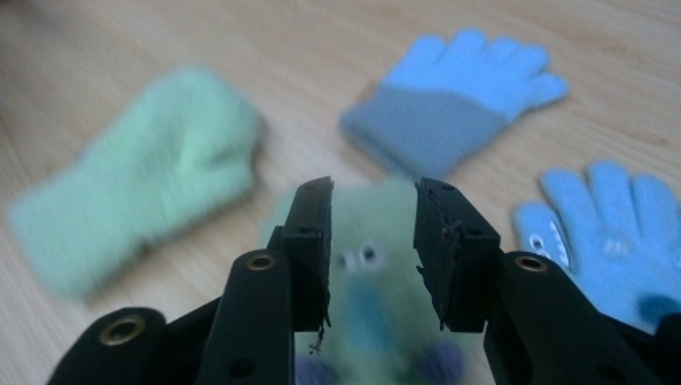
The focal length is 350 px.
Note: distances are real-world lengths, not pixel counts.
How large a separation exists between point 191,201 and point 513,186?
149 mm

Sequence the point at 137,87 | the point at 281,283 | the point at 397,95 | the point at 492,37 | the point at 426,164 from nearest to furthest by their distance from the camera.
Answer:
the point at 281,283
the point at 426,164
the point at 397,95
the point at 137,87
the point at 492,37

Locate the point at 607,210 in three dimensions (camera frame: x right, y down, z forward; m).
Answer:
(0.119, 0.008, 0.154)

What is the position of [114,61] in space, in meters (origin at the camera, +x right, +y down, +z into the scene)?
(-0.143, -0.083, 0.220)

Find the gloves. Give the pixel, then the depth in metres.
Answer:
(455, 103), 0.180 metres

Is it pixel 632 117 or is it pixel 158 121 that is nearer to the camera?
pixel 158 121

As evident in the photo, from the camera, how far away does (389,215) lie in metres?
0.16

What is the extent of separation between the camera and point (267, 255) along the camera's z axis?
0.252 ft

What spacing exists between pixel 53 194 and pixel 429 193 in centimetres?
16.1

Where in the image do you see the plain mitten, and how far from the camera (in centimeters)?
[145,193], 14.8 centimeters

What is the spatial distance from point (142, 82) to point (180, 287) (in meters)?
0.14

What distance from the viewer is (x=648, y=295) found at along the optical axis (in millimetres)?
132

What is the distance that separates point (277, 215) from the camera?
0.536 ft

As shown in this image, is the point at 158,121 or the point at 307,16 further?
the point at 307,16

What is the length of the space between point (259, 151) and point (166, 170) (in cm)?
4.7

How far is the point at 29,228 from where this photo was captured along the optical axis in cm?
14.3

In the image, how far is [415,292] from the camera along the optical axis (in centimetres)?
13.4

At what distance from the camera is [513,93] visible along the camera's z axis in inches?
7.34

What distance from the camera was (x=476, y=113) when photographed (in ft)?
0.58
